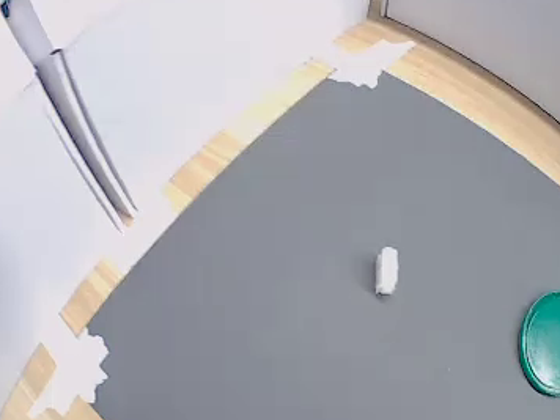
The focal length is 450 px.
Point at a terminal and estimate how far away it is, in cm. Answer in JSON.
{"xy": [387, 271], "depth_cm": 29.0}
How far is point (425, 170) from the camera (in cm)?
34.7
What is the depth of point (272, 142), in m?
0.357
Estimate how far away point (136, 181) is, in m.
0.305
